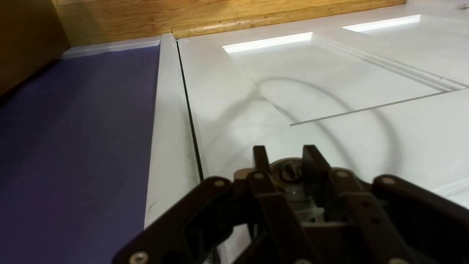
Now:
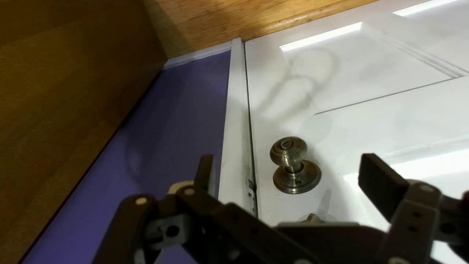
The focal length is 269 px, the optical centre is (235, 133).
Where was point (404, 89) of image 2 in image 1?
[393, 101]
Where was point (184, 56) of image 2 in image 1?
[95, 45]
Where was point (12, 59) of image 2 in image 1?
out of view
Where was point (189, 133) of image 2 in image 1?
[89, 146]
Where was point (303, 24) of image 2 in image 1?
[246, 29]
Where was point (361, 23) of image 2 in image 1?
[311, 33]
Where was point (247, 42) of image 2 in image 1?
[180, 40]
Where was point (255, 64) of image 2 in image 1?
[194, 63]
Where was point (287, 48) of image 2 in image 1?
[232, 49]
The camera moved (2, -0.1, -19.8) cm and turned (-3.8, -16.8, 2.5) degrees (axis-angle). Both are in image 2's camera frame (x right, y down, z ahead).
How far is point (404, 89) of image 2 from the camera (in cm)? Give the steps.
Same point in image 1: (393, 101)
Lens distortion: small
With the camera's turn undone = (393, 101) rotated by (3.8, 16.8, -2.5) degrees = (527, 60)
Shift in x = 527 − 404 = 123 px
Pixels from centre = 527 − 235 = 292 px
Depth = (focal length × move right − pixels from centre × move ahead) ÷ shift = (269 × 2 − 292 × (-19.8)) ÷ 123 = (538 − (-5781.6)) ÷ 123 = 6319.6 ÷ 123 = 51.4 cm
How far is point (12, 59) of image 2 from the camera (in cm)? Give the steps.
Same point in image 1: out of view, so can't triangulate
Estimated depth ≈ 47.0 cm
